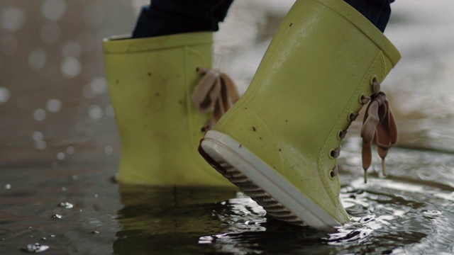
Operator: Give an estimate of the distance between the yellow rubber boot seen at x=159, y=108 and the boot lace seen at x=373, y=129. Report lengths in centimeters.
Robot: Approximately 27.9 cm.
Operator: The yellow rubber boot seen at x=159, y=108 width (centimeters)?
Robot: Approximately 10.8 cm.
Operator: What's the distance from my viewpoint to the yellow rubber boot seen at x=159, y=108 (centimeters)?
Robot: Approximately 128.0 cm.
